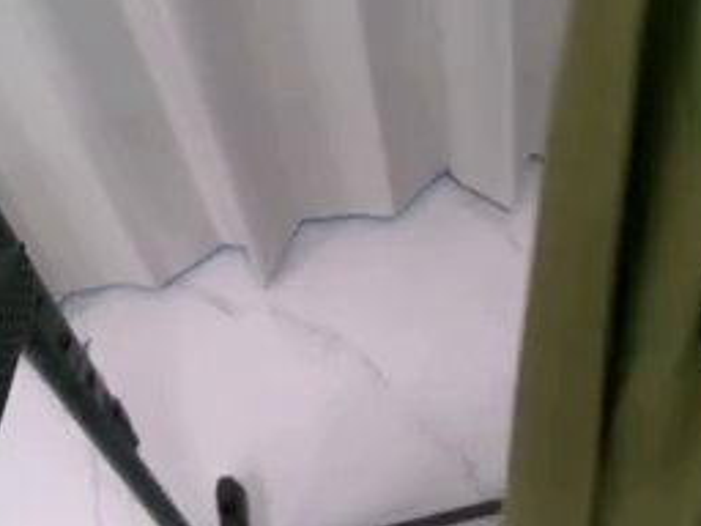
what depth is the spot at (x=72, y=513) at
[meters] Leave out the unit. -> 1.21
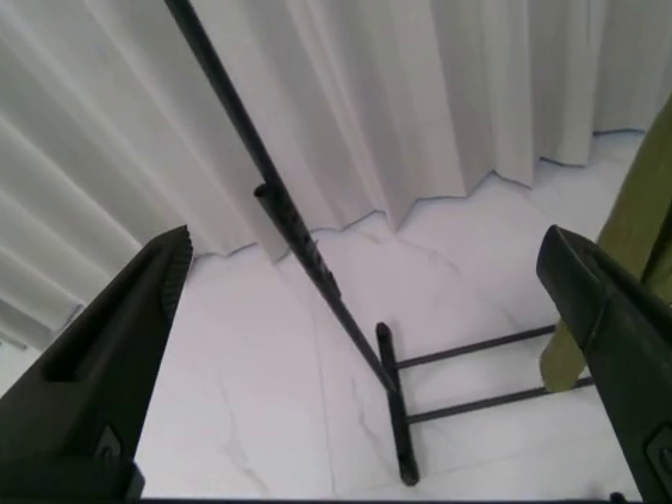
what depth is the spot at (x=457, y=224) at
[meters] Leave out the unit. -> 1.39
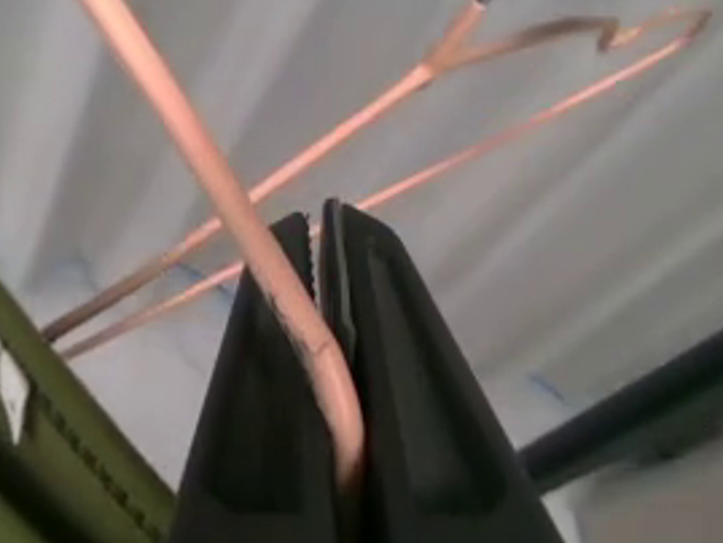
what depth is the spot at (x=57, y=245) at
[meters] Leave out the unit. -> 1.14
